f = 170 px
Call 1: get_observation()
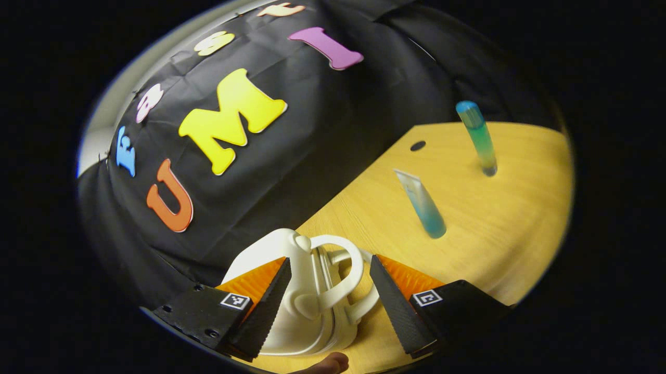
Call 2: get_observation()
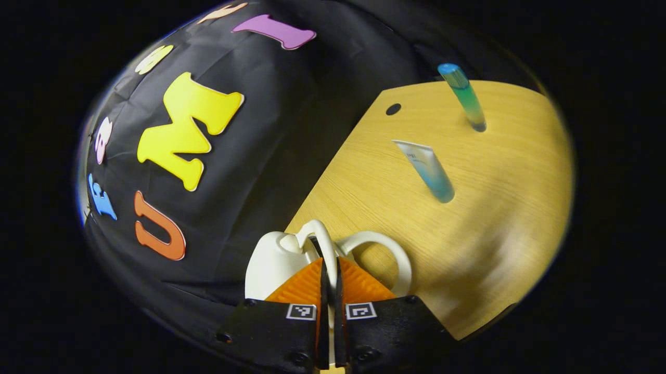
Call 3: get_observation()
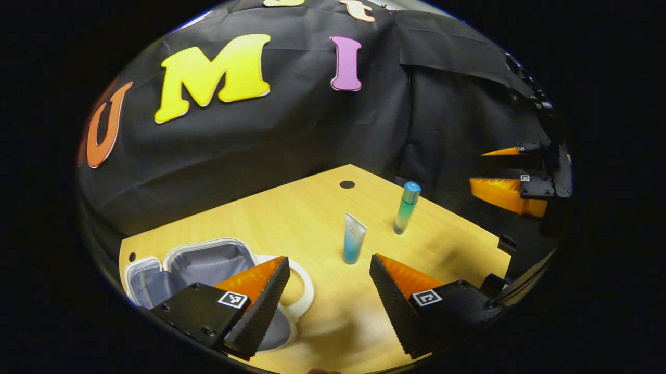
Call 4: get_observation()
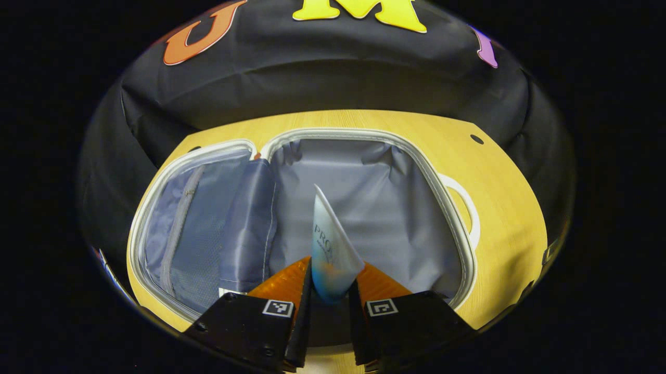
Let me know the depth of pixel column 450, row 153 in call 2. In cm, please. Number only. 22.8
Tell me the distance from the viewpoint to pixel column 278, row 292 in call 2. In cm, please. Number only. 8.1
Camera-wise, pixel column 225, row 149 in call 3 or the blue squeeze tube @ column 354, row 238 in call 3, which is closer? blue squeeze tube @ column 354, row 238 in call 3
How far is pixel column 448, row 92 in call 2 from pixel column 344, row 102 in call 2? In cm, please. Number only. 30.3
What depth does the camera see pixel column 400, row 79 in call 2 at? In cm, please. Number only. 43.8
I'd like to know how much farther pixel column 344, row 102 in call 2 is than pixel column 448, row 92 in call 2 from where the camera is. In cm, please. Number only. 16.3
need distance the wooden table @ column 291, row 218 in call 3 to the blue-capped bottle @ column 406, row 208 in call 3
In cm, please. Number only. 26.8
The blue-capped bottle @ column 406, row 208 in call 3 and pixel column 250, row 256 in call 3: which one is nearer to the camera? pixel column 250, row 256 in call 3
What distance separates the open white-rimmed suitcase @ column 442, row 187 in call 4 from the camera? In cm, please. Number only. 15.4
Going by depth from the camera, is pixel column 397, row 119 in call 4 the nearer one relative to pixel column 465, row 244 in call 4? No.
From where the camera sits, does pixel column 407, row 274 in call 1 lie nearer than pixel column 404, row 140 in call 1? Yes.
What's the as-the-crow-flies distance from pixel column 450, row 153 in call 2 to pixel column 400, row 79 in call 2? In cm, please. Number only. 44.3
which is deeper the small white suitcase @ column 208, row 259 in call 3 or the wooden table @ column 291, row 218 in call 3 wooden table
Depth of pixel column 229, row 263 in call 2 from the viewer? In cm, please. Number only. 45.4
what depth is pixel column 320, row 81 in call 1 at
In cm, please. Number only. 41.3
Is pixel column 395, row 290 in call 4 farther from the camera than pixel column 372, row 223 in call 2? No.
